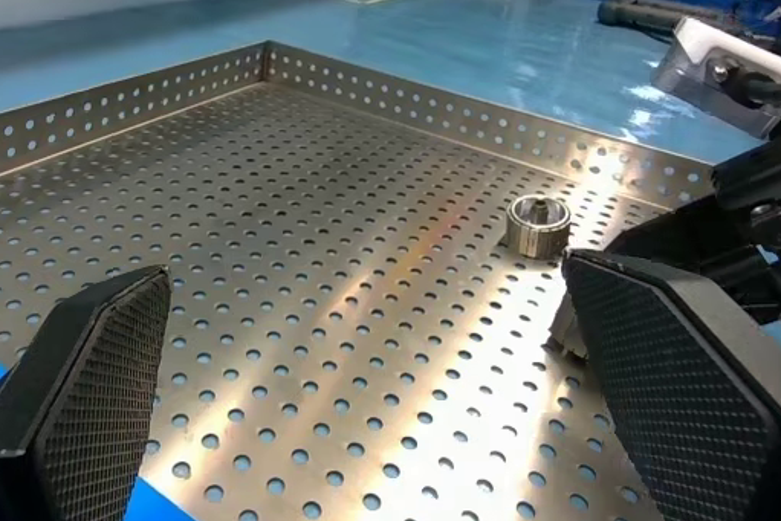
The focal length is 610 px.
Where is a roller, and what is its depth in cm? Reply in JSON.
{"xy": [535, 226], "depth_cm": 33.2}
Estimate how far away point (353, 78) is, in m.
0.522
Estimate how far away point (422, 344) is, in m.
0.272
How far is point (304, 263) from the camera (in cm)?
31.8
